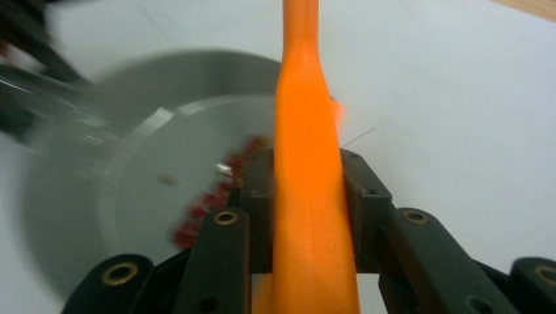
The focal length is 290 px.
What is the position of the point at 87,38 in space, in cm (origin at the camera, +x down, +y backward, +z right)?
(-12.0, -28.7, -19.3)

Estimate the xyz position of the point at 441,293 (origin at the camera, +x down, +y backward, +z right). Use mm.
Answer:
(23, -48, 28)

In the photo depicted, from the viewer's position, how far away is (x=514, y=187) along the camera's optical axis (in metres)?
0.166

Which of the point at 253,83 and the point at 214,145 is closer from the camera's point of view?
the point at 214,145

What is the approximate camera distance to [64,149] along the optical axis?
16.6 centimetres

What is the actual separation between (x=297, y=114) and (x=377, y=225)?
51mm

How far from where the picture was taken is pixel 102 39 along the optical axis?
0.939ft

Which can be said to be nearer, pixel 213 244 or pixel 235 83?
pixel 213 244

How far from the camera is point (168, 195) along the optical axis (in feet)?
0.576

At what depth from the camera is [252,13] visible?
0.305m

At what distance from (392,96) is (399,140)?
44mm

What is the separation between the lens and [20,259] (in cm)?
15.6

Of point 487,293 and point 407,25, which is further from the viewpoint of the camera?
point 407,25

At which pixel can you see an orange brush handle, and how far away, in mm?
(306,131), 101 mm

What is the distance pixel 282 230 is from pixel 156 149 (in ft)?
0.487

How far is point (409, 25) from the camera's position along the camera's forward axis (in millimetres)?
276

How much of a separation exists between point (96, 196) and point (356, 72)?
8.24 inches

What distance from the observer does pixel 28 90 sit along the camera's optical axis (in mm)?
179
